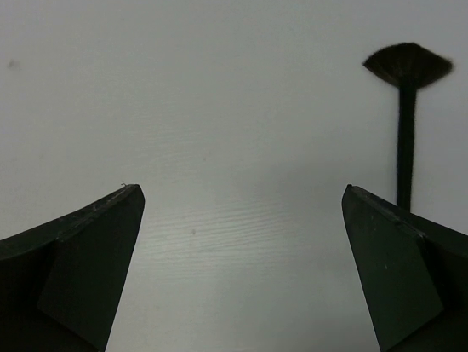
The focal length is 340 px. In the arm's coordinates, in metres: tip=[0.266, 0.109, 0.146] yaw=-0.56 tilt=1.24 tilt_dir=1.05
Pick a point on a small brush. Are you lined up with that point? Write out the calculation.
Small brush: at (407, 66)
Spot straight below the gripper: (264, 235)
Error right in the image ≈ 0.143 m
Error up in the image ≈ 0.154 m
Image right, in the arm's axes = (cos(yaw), sin(yaw)) = (cos(-0.56), sin(-0.56)) = (0.847, -0.531)
Image up, in the arm's axes = (-sin(yaw), cos(yaw)) = (0.531, 0.847)
Move = error right × image right + error up × image up = 0.143 × (0.847, -0.531) + 0.154 × (0.531, 0.847) = (0.203, 0.055) m
New position = tip + move = (0.266, 0.109) + (0.203, 0.055) = (0.469, 0.164) m
Distance to move = √(0.203² + 0.055²) = 0.210 m
Lined up (within 0.02 m)? 0.210 ≥ 0.02, so no
